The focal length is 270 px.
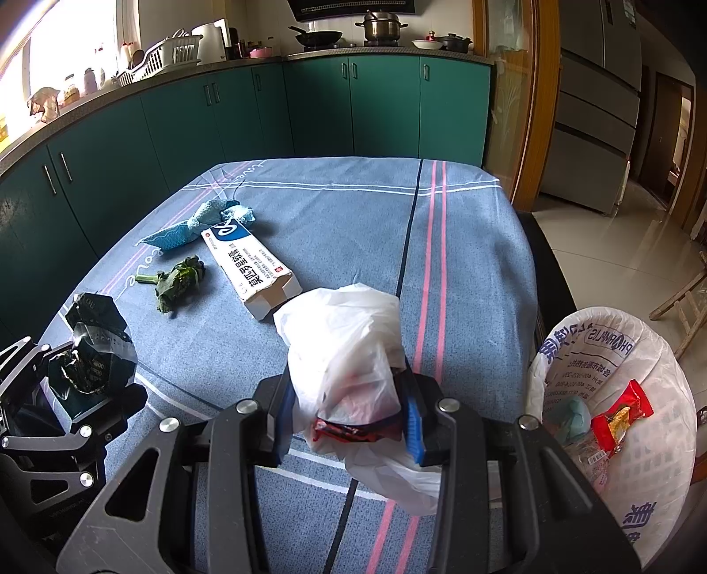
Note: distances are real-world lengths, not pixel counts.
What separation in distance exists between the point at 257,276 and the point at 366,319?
116 mm

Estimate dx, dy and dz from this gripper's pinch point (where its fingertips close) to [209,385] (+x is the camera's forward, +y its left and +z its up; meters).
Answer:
(0.025, 0.095, -0.029)

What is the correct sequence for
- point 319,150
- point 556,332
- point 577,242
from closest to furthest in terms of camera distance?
1. point 556,332
2. point 577,242
3. point 319,150

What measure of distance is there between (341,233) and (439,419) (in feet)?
0.705

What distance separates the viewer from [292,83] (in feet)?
4.406

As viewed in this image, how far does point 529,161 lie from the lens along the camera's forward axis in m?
0.997

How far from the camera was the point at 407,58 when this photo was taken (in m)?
1.119

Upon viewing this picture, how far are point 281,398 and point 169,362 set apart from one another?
0.141m

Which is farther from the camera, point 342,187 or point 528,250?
point 342,187

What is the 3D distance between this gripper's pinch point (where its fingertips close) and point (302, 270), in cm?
11.9

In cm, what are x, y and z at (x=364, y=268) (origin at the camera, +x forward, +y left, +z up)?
(22.5, -1.2, 1.5)

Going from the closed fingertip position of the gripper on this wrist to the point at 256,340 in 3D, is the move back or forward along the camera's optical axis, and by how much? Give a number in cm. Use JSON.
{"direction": "forward", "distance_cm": 5.1}

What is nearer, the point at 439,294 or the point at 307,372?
the point at 307,372

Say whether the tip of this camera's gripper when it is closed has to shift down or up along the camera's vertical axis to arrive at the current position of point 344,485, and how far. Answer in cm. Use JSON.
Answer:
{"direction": "down", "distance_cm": 6.5}

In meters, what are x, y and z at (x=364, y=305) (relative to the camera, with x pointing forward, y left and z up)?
(0.106, -0.006, -0.007)

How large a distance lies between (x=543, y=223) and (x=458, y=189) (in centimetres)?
124.2

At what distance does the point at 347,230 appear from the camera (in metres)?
0.266

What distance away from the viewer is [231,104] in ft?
3.201

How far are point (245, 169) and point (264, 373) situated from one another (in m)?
0.406

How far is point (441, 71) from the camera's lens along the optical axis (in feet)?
3.711

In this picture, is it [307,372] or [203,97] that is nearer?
[307,372]

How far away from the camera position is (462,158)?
1502 mm

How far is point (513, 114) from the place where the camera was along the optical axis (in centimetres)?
90.6

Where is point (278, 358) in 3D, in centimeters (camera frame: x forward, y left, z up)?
(16.9, 4.7, -4.7)

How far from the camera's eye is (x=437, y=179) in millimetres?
327

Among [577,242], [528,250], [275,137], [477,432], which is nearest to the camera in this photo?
[477,432]
